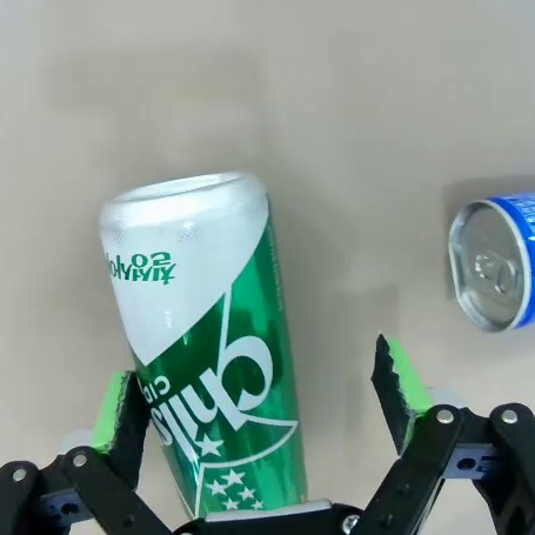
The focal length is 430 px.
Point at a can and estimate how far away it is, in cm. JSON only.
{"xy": [187, 241], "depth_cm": 10.5}
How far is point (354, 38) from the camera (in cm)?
14.3
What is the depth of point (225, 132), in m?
0.149
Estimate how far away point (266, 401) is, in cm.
12.1
